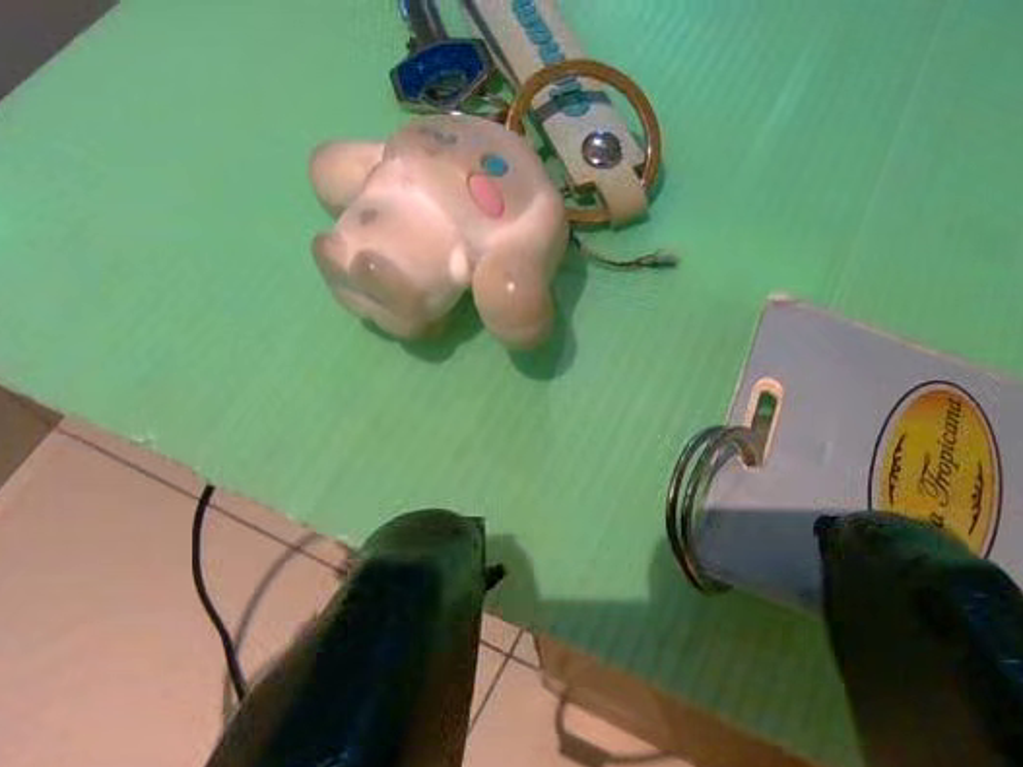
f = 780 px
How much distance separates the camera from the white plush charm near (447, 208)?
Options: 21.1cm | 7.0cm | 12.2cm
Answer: 12.2cm
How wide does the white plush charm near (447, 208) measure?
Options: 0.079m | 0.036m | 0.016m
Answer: 0.036m
